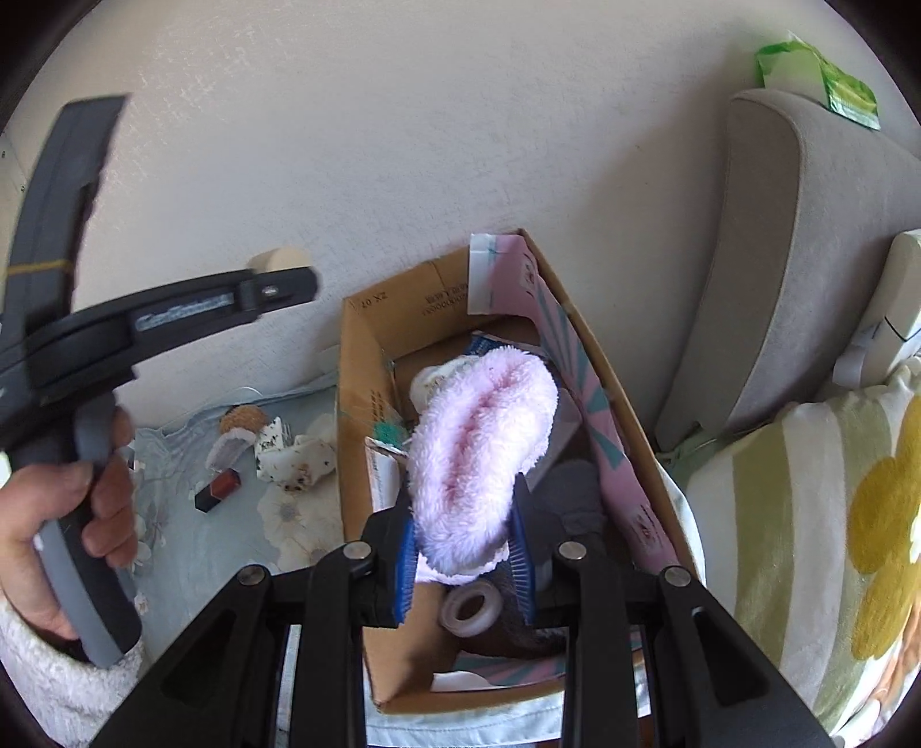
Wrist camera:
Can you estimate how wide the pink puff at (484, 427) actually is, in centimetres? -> Approximately 3.3 centimetres.
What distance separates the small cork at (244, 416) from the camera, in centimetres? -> Roughly 33.2 centimetres.
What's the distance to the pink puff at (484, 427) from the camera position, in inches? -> I'd say 4.0 inches.
